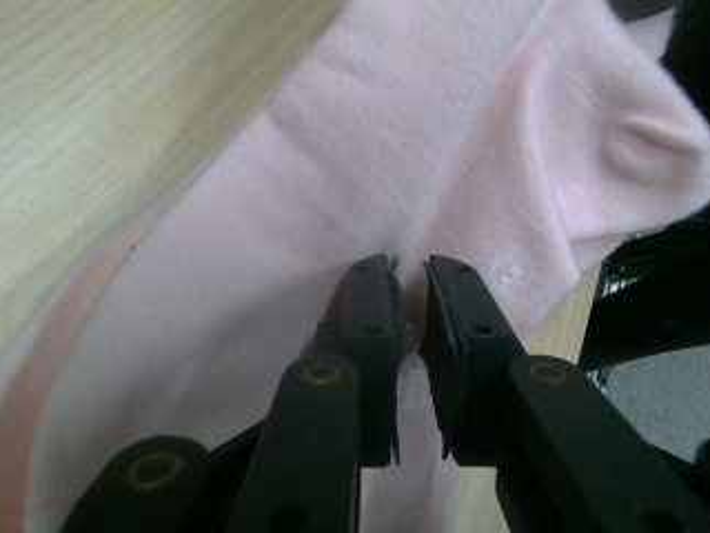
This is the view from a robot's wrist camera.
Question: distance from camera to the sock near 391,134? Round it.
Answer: It's roughly 4 in from the lens.

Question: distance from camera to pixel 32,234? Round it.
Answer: It's roughly 3 in from the lens.

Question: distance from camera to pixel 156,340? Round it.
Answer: It's roughly 3 in from the lens.

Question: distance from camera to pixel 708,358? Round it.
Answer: It's roughly 46 in from the lens.

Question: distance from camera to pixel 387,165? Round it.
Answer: It's roughly 4 in from the lens.

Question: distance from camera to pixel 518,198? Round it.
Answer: It's roughly 5 in from the lens.

